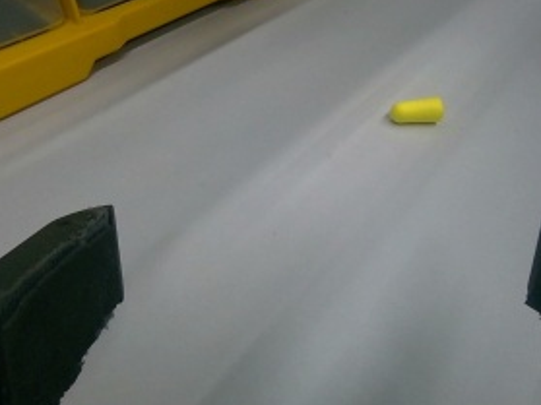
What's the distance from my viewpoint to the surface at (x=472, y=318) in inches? 5.7
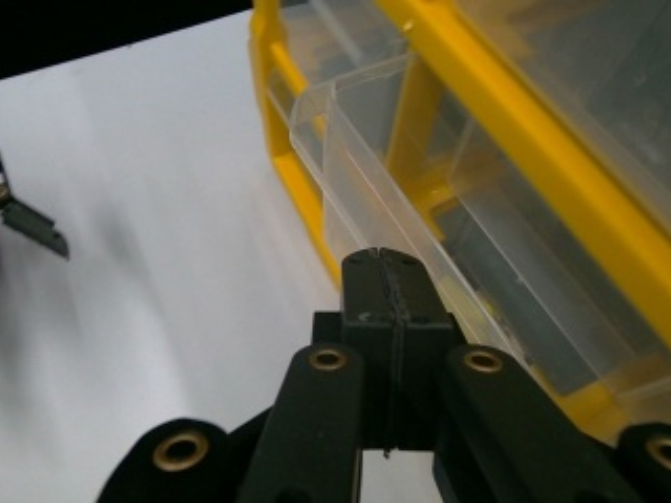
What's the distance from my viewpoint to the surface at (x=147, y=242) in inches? 13.0
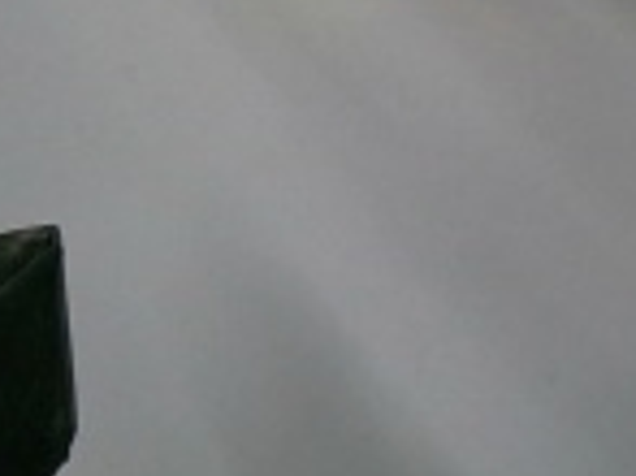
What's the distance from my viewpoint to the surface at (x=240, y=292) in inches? 6.0
